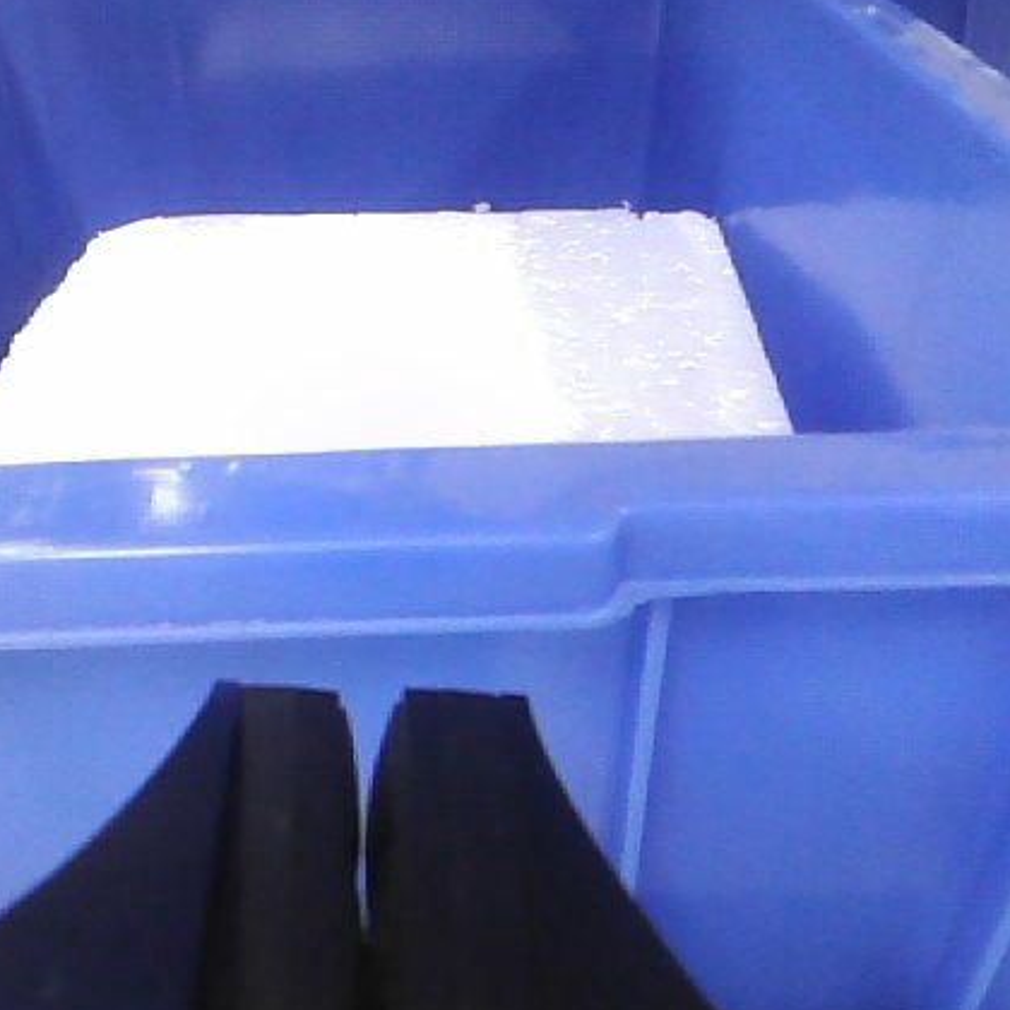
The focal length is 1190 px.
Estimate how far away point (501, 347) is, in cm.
37.7
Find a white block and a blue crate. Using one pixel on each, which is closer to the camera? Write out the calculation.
White block: at (631, 369), depth ≈ 36.1 cm
Blue crate: at (823, 660), depth ≈ 18.0 cm
Comparison: 18.0 < 36.1
Answer: blue crate
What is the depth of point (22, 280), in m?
0.547
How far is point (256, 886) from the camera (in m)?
0.086
